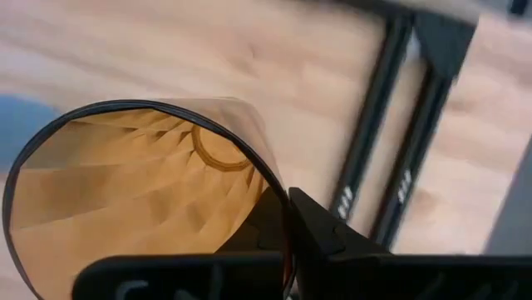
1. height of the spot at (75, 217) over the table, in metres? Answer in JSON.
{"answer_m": 0.193}
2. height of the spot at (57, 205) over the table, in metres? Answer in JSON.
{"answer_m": 0.198}
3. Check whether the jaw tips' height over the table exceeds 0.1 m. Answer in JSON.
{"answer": true}
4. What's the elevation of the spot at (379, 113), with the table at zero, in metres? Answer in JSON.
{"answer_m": 0.019}
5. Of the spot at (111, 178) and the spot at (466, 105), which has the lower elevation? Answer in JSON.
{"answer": "spot at (466, 105)"}
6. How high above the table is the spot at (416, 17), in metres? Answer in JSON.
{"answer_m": 0.021}
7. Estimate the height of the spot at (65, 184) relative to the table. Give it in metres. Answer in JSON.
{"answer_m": 0.194}
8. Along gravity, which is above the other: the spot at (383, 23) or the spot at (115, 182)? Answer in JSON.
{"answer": "spot at (115, 182)"}
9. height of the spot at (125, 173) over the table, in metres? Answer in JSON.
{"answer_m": 0.166}
